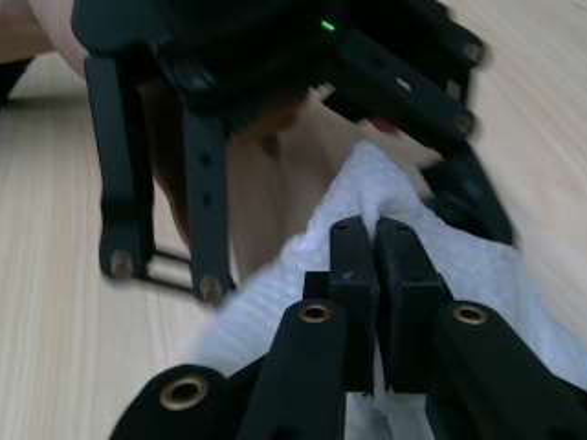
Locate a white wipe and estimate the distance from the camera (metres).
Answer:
[479, 266], 0.085 metres

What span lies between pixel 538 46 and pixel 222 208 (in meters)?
0.204

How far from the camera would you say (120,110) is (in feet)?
0.322

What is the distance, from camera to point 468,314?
0.064 m

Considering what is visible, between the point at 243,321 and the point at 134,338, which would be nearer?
the point at 243,321

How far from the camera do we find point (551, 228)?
145 millimetres

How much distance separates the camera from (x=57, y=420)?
0.464ft

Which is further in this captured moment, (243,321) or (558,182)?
(558,182)

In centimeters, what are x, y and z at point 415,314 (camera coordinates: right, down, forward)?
(2.1, 1.6, 6.6)

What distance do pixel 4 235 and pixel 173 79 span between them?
14.9cm

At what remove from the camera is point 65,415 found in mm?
142

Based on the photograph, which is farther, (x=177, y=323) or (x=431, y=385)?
(x=177, y=323)

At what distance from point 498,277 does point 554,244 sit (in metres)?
0.080

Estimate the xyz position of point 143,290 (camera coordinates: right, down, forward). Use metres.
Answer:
(-0.059, 0.028, 0.164)

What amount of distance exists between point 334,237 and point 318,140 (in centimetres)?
11.9

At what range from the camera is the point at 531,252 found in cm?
14.2

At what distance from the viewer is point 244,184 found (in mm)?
188

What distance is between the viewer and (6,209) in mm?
206
